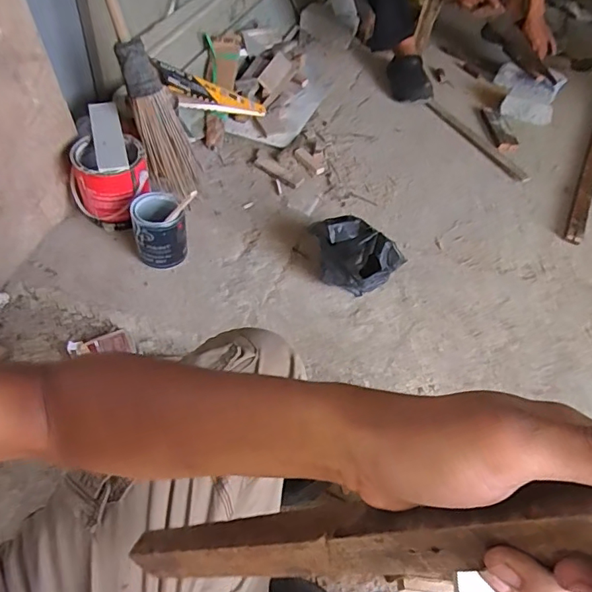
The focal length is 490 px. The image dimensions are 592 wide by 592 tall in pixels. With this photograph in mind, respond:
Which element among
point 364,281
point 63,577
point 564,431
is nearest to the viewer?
point 564,431

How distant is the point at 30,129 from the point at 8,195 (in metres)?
0.142

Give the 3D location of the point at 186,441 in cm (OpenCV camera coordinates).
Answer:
(-6.2, 8.2, 27.1)

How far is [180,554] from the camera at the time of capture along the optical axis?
32.9cm

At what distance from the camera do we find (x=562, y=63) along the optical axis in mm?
1884

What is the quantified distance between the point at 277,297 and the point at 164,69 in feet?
2.132

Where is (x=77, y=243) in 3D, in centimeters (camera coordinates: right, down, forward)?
(-47.7, -11.4, 106.3)

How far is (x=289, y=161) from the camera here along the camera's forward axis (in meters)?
1.341

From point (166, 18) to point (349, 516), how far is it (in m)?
1.437

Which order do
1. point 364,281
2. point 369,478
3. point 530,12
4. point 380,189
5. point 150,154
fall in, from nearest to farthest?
point 369,478
point 364,281
point 150,154
point 380,189
point 530,12

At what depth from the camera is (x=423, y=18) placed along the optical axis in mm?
1757

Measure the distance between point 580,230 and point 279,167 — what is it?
78.3 centimetres

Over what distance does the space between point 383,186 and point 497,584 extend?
120.2cm

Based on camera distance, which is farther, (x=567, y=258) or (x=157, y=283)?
(x=567, y=258)

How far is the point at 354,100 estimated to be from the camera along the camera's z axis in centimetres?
159.8

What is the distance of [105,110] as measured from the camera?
111.2 cm

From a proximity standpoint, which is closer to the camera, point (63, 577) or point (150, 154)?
point (63, 577)

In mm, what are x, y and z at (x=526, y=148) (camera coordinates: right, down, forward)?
(684, -436, 1497)

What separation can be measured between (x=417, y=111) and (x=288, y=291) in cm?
84.4

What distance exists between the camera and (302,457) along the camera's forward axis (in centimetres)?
23.2

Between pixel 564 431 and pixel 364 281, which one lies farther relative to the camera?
pixel 364 281

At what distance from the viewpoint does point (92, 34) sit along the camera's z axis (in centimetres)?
113.7

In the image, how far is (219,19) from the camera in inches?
58.39
